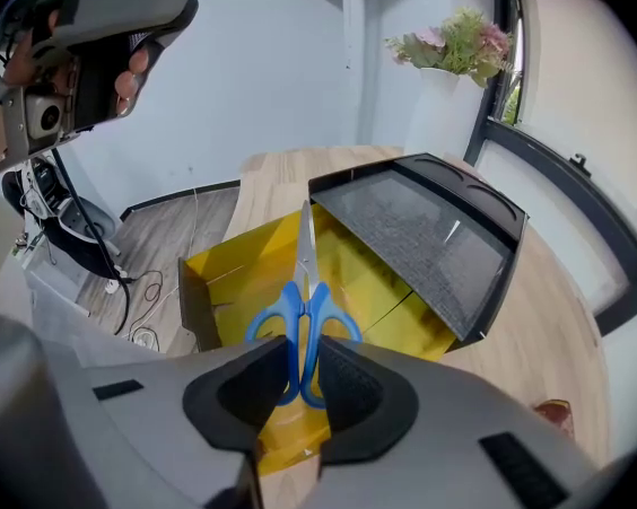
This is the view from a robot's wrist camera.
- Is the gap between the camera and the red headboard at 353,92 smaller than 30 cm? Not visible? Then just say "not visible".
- not visible
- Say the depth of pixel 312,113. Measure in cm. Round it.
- about 124 cm
